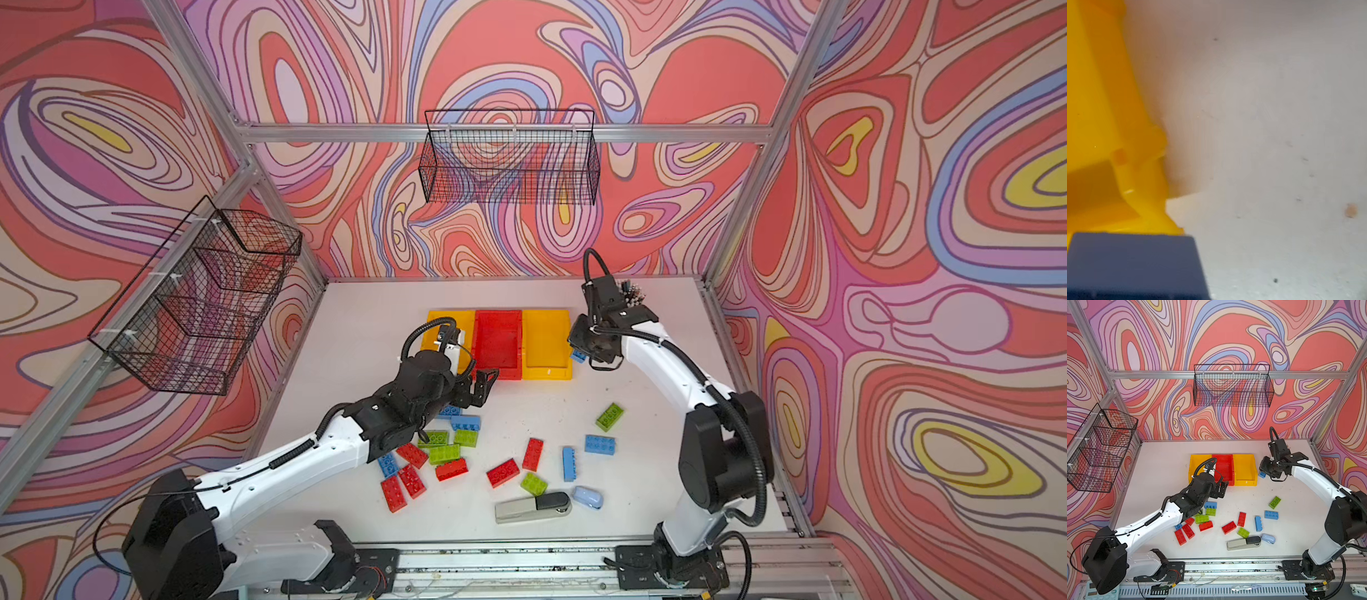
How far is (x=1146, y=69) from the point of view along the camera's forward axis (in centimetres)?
22.8

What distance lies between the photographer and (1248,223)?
0.773 ft

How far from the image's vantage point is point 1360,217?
226 millimetres

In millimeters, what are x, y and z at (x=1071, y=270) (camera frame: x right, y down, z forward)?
(-31, 24, 72)

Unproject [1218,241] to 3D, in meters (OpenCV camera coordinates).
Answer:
(-0.002, 0.055, 0.240)

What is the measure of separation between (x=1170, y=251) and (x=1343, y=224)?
167mm

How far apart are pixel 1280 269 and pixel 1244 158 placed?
6.6 centimetres

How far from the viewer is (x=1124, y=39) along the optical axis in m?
0.225

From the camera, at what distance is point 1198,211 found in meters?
0.239

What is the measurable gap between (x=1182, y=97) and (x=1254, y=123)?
0.047m

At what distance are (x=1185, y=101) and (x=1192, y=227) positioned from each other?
0.079 m

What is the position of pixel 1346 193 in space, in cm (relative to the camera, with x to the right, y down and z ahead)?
(6.9, 2.2, 22.5)

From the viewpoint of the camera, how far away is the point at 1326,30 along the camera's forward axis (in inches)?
8.37

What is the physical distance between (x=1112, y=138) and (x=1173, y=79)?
8.3 cm

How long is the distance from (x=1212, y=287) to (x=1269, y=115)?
4.41 inches

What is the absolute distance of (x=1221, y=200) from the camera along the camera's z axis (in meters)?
0.235

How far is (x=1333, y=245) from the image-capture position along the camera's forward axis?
0.230 meters

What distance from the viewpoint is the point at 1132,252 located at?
0.260ft
